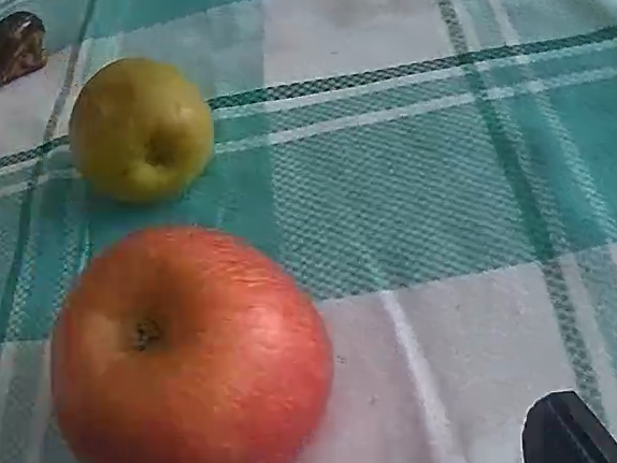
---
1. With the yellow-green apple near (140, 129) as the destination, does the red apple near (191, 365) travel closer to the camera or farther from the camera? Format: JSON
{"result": "farther"}
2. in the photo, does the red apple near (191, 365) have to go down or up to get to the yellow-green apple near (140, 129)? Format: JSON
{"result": "up"}
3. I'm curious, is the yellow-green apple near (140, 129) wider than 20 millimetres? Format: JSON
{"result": true}
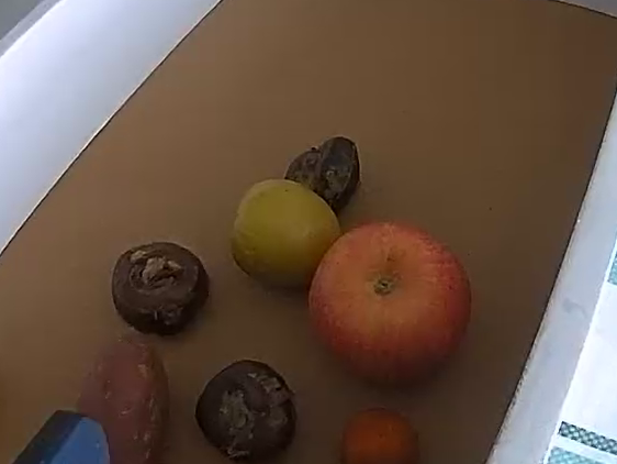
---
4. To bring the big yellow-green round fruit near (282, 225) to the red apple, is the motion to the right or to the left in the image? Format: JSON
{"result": "right"}
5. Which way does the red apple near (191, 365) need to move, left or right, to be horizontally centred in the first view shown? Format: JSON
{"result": "right"}
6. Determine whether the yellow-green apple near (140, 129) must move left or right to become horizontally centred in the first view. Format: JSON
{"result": "right"}
